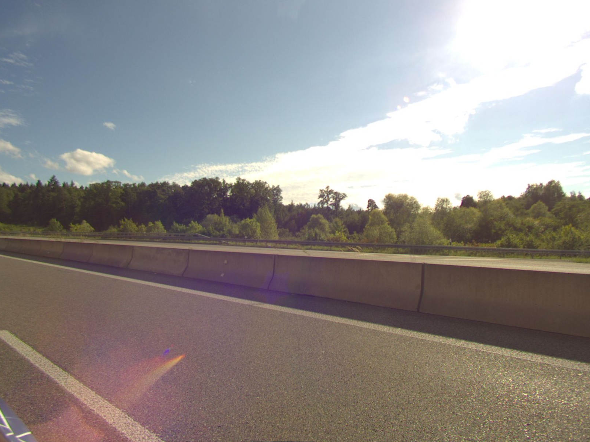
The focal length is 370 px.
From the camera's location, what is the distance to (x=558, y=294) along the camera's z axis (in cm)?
511

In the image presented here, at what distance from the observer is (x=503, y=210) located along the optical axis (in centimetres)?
5459

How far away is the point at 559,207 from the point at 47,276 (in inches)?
2485

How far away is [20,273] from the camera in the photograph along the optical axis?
12.0 m

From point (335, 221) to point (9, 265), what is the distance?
43291mm

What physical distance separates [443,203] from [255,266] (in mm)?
66379

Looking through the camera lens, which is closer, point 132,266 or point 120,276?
point 120,276

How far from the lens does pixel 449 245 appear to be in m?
33.1

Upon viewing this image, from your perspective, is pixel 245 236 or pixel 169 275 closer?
pixel 169 275

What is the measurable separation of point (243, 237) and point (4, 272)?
31971 mm

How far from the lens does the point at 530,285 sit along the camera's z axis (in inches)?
212

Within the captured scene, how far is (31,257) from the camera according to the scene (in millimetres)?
18783

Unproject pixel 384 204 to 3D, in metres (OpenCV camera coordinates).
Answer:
(11.71, -2.09, 48.52)

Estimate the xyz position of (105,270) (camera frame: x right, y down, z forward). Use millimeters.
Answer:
(-6503, 1642, 12466)

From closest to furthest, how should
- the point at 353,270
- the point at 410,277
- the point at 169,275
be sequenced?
1. the point at 410,277
2. the point at 353,270
3. the point at 169,275

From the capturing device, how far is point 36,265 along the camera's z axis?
14.7 meters

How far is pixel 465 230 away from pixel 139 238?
44464 mm

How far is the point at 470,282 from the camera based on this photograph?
5886 millimetres

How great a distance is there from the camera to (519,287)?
545cm

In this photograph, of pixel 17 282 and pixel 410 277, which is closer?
pixel 410 277

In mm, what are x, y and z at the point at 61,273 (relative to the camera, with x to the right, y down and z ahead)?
(-7637, 1667, 11841)

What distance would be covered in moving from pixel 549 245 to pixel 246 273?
111ft

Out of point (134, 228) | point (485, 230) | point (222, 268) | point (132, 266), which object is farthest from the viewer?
point (134, 228)
